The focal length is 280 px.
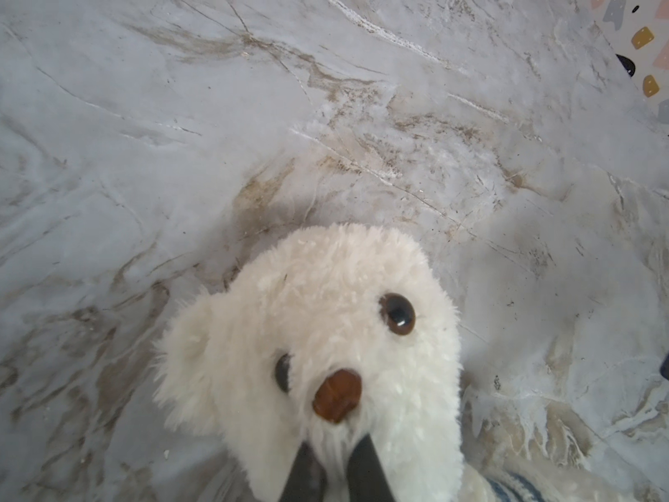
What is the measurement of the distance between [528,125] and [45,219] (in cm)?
39.3

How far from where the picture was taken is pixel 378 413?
8.8 cm

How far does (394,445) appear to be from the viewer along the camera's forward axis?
0.089 metres

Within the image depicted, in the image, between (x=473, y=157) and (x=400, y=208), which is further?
(x=473, y=157)

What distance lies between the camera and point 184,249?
17.1cm

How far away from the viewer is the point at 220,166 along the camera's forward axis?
192 millimetres

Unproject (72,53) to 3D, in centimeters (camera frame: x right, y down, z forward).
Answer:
(-17.0, -12.0, 18.9)

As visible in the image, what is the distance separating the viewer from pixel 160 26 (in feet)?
0.697

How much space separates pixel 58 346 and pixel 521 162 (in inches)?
14.36

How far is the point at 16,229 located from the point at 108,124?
0.247 ft

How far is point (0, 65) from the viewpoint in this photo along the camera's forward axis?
176mm

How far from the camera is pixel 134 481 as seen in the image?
13.4cm

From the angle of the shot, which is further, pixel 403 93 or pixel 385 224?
pixel 403 93

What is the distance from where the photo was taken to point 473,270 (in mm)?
222

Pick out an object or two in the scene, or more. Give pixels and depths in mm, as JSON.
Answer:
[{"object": "shiny brown nose", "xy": [336, 395], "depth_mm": 84}, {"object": "floor", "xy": [112, 130], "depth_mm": 181}]

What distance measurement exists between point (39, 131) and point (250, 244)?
0.136 metres

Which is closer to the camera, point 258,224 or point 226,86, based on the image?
point 258,224

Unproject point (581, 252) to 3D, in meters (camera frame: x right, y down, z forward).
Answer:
(0.227, 0.001, 0.258)
